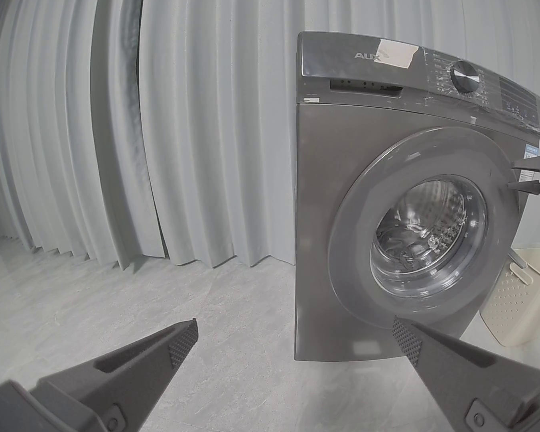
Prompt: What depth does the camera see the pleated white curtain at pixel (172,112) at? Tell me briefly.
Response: Along the camera's viewing axis, the pleated white curtain at pixel (172,112) is 83 centimetres out.

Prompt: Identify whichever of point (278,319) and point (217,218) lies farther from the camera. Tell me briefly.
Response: Given point (278,319) and point (217,218), the farther one from the lens is point (217,218).

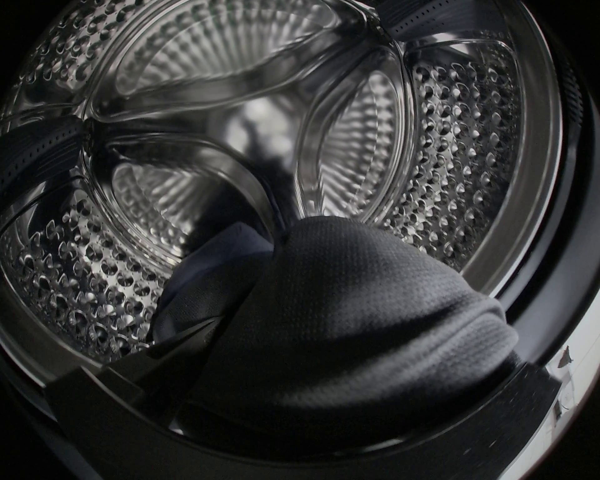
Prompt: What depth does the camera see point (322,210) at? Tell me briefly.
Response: Along the camera's viewing axis, point (322,210) is 25 centimetres out.

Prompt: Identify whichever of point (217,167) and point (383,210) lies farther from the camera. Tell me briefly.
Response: Given point (217,167) and point (383,210), the farther one from the lens is point (383,210).

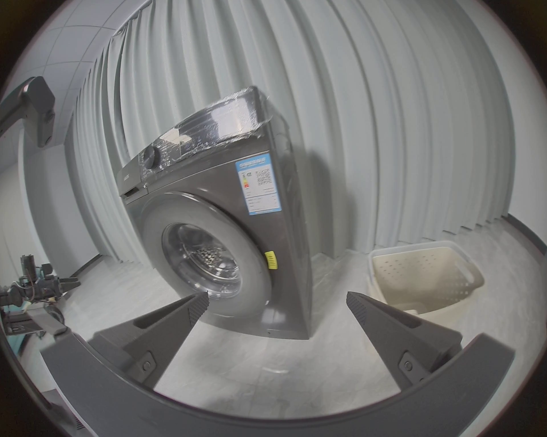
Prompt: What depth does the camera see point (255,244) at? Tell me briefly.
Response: Along the camera's viewing axis, point (255,244) is 34 centimetres out.

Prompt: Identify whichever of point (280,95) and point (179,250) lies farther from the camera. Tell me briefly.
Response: Given point (280,95) and point (179,250), the farther one from the lens is point (280,95).

